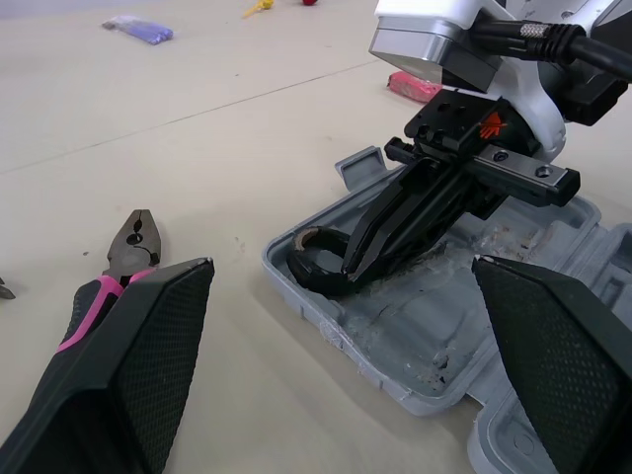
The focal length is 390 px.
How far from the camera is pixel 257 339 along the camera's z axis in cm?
20.7

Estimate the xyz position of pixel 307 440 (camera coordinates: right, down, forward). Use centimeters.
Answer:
(-0.3, 9.0, 17.2)

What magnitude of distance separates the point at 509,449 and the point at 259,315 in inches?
5.23

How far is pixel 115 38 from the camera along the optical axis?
21.15 inches

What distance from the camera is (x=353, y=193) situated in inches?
10.05

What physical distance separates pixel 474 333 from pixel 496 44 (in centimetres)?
13.4

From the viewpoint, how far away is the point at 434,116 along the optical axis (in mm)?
180

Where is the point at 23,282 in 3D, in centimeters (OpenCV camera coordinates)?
(-17.3, 2.7, 22.9)

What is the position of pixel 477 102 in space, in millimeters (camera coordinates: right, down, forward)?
(74, -61, 173)

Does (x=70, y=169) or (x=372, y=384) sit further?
(x=70, y=169)

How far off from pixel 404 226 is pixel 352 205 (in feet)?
0.237

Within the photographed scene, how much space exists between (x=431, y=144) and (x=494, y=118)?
0.029 m

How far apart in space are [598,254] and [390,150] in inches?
5.85

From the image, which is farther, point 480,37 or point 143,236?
point 143,236

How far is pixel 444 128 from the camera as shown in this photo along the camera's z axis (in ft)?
0.567

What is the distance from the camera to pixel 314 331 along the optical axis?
0.209 meters

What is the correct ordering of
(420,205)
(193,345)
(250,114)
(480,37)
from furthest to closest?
(250,114) → (420,205) → (480,37) → (193,345)

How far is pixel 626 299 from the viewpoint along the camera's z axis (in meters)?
0.217

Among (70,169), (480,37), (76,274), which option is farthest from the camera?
(70,169)

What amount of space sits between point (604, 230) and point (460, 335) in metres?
0.135

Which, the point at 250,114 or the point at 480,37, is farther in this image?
the point at 250,114

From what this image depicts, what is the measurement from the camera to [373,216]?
19.8cm

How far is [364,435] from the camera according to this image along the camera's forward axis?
174mm
